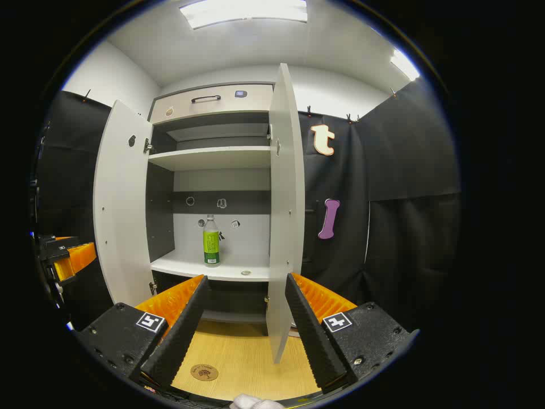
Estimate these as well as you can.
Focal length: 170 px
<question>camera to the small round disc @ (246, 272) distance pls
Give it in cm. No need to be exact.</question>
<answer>55 cm.</answer>
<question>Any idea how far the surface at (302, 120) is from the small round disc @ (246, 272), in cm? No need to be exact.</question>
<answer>113 cm.</answer>
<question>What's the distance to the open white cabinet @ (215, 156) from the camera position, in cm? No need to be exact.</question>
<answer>55 cm.</answer>
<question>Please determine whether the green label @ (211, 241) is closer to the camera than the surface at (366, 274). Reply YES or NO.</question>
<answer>YES.</answer>
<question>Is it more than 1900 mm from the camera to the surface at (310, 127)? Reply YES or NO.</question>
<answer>NO.</answer>
